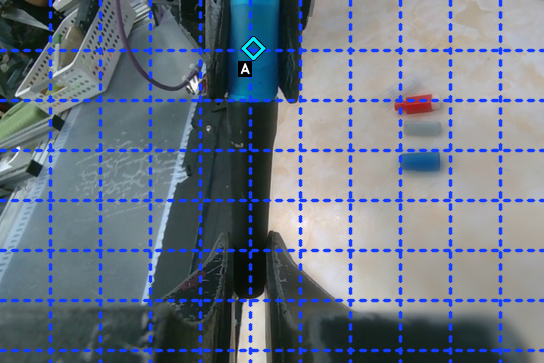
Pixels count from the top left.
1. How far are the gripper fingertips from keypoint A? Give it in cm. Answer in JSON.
{"answer_cm": 8.0}
